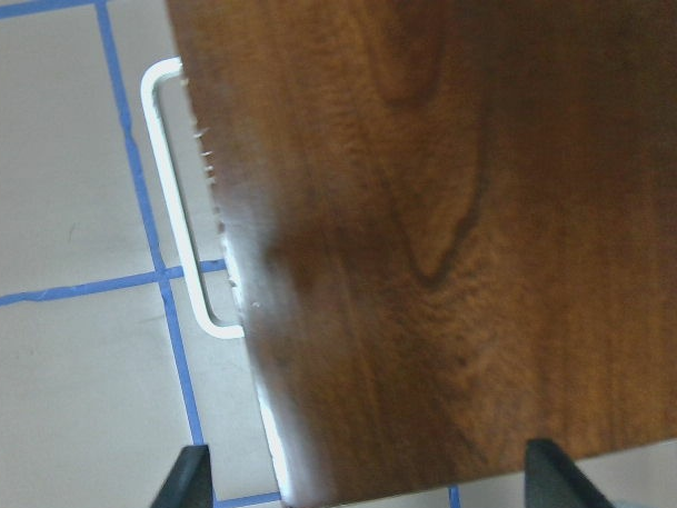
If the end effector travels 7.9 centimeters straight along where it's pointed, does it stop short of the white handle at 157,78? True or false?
True

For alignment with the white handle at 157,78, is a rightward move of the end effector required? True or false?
False

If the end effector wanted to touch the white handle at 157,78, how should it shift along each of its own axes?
Left: 11.7 centimeters, up: 15.9 centimeters, forward: 17.8 centimeters

